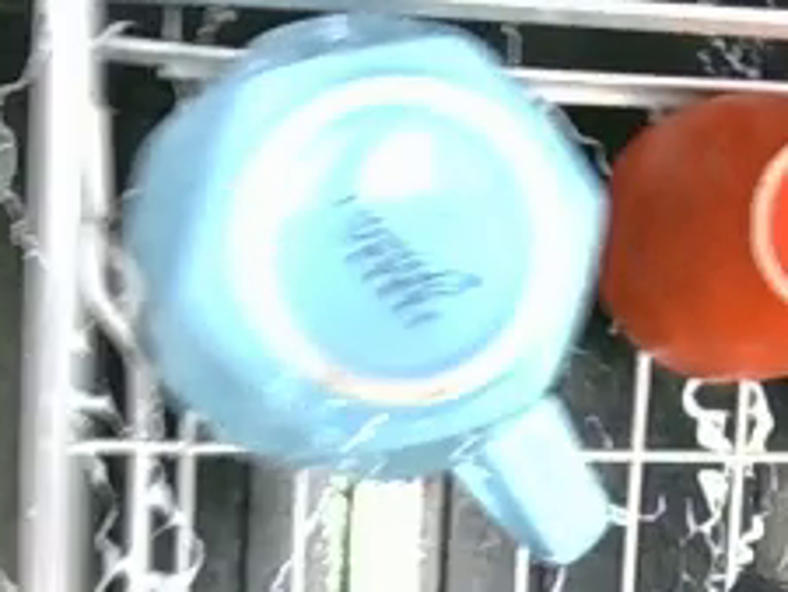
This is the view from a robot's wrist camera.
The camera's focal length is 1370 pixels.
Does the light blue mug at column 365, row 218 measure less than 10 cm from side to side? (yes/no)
yes
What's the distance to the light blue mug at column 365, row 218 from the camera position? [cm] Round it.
Close to 20 cm.
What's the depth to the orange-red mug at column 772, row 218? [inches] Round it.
The depth is 10 in.
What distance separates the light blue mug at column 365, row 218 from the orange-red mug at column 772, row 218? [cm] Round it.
Estimated: 10 cm.
